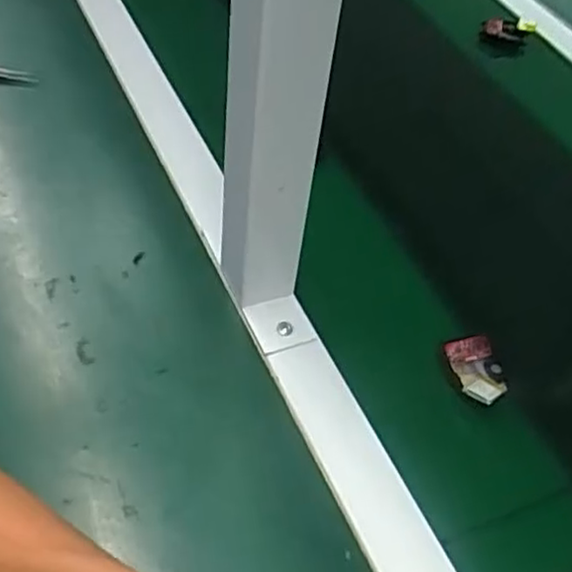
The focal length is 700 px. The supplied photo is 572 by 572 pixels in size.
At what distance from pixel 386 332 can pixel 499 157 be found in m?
0.35

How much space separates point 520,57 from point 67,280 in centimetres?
52.8

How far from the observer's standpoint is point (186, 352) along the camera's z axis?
44.3 cm

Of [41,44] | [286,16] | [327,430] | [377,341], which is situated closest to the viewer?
[286,16]

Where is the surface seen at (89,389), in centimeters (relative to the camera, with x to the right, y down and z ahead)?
(-11.8, 6.2, 41.6)

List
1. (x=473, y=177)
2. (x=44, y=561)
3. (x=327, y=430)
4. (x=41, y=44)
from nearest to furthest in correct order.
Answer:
(x=44, y=561)
(x=327, y=430)
(x=41, y=44)
(x=473, y=177)

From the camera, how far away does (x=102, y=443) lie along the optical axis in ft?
1.30

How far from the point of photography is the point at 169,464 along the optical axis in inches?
15.40

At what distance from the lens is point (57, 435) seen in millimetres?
394

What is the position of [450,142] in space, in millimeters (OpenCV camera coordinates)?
(171, -149, 736)

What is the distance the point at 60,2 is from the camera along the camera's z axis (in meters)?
0.72

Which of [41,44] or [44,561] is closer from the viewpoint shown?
[44,561]

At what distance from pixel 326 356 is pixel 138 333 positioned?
12.3cm

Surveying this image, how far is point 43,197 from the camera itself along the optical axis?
51.2cm

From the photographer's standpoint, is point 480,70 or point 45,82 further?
point 480,70

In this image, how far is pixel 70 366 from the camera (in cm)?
42.5

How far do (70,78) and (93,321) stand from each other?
0.875 feet

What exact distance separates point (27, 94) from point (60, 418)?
1.016 ft

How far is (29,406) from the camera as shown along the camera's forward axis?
1.319ft

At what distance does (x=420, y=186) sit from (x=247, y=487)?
44.9cm

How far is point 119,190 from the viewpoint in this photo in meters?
0.53

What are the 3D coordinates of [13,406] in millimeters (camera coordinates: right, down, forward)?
(-158, 70, 401)

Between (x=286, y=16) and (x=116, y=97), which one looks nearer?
(x=286, y=16)
